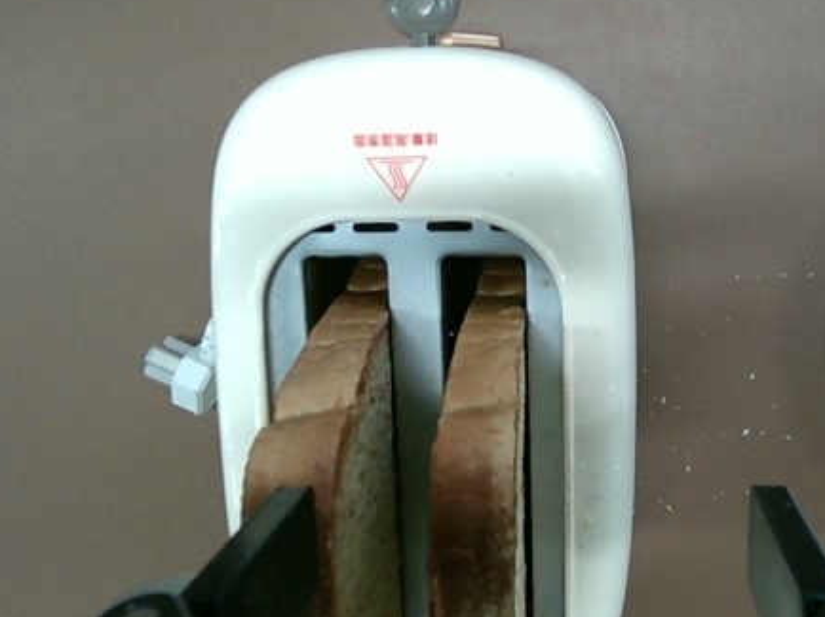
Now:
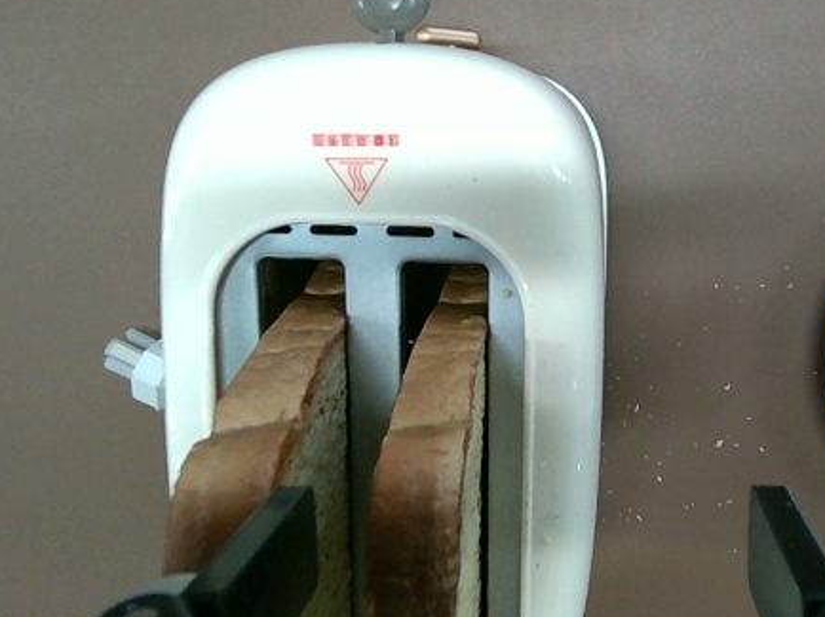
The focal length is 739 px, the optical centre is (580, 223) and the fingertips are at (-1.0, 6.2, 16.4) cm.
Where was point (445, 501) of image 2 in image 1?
[501, 475]
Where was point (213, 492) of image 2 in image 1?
[282, 473]
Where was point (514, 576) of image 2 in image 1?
[558, 557]
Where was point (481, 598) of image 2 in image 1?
[527, 581]
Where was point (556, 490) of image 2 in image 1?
[597, 472]
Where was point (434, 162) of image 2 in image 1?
[471, 159]
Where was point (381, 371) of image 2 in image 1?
[424, 362]
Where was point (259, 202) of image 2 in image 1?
[305, 202]
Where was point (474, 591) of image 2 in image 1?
[523, 570]
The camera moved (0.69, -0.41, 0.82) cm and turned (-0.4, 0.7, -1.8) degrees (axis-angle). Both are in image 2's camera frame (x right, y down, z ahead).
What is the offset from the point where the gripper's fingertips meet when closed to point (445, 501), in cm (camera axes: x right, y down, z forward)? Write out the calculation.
In image 1: (501, 475)
Lens distortion: small
Without the rotation = (501, 475) rotated by (0.4, -0.7, 1.8) degrees = (484, 467)
Shift in x = 484 - 445 = 39 px
Pixels from centre = 484 - 580 = -96 px
Depth = (focal length * move right - pixels from centre * move ahead) / shift = (739 * 0.69 - (-96) * 0.82) / 39 = (509.91 - (-78.72)) / 39 = 588.63 / 39 = 15.1 cm
Right of the camera = (x - centre x) * depth / focal length = (445 - 580) * 15.1 / 739 = -2.8 cm
Down from the camera = (y - centre y) * depth / focal length = (501 - 223) * 15.1 / 739 = 5.7 cm
Offset = (right, down, depth) - fingertips = (-2.8, 5.7, 15.1) - (-1.0, 6.2, 16.4) = (-1.8, -0.5, -1.3) cm
If I closed now, would that point be between the fingertips? yes
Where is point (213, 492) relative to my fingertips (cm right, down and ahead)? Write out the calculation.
In image 1: (282, 473)
Lens distortion: small
Without the rotation = (282, 473) rotated by (0.4, -0.7, 1.8) degrees = (264, 459)
Shift in x = 264 - 213 = 51 px
Pixels from centre = 264 - 580 = -316 px
Depth = (focal length * move right - pixels from centre * move ahead) / shift = (739 * 0.69 - (-316) * 0.82) / 51 = (509.91 - (-259.12)) / 51 = 769.03 / 51 = 15.1 cm
Right of the camera = (x - centre x) * depth / focal length = (213 - 580) * 15.1 / 739 = -7.5 cm
Down from the camera = (y - centre y) * depth / focal length = (492 - 223) * 15.1 / 739 = 5.5 cm
Offset = (right, down, depth) - fingertips = (-7.5, 5.5, 15.1) - (-1.0, 6.2, 16.4) = (-6.5, -0.7, -1.3) cm
If I closed now, would that point be between the fingertips? no
